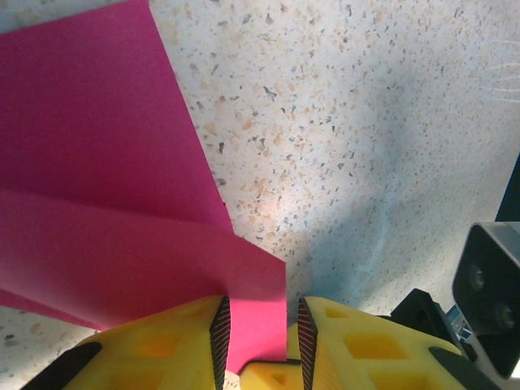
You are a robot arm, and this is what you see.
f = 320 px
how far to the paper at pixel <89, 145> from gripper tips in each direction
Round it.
left: 4 centimetres, up: 5 centimetres and forward: 0 centimetres
